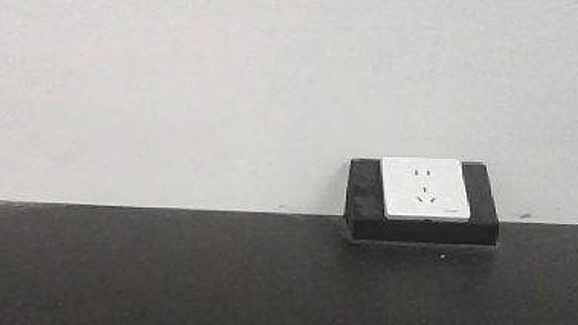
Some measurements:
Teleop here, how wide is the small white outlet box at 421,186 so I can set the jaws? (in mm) roughly 85 mm
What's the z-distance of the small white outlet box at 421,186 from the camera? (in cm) Maybe 79.3 cm.
